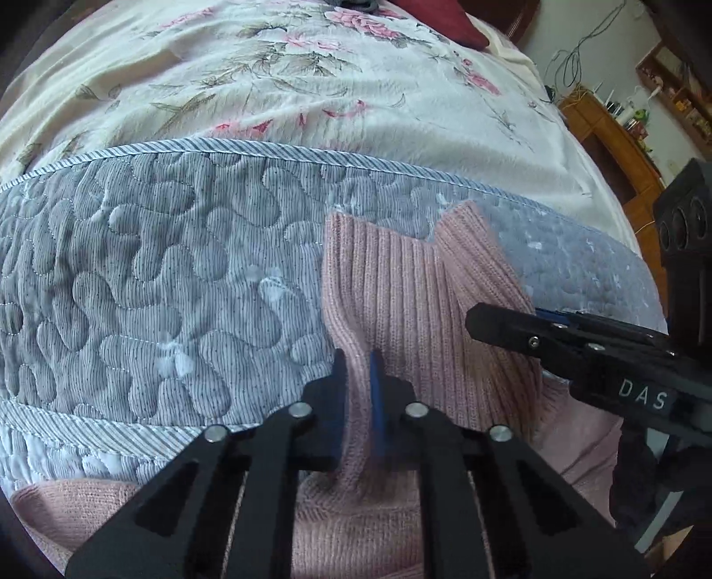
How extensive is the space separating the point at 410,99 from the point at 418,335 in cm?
25.3

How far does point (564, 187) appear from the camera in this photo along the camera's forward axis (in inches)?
10.70

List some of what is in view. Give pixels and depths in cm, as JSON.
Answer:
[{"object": "sweater", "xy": [400, 311], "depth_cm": 14.0}]

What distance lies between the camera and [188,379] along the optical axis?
0.101 m

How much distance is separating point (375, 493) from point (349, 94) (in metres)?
0.287

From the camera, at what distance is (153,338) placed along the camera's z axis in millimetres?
100

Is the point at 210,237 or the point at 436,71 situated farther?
the point at 436,71

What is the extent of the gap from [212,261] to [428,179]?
155 mm

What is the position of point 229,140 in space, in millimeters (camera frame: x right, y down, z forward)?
(-75, -89, 129)

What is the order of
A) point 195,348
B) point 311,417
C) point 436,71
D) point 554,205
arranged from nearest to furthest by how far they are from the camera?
1. point 311,417
2. point 195,348
3. point 554,205
4. point 436,71

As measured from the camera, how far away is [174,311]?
0.108 m

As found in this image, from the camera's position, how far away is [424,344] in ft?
0.448

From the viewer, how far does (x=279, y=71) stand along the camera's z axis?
191 millimetres

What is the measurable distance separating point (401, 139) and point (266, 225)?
0.117 metres

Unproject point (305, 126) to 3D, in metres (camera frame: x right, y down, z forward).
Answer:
(-0.033, -0.106, 0.148)

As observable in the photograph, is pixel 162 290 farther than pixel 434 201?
No

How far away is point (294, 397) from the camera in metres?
0.115

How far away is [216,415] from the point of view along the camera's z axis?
99 mm
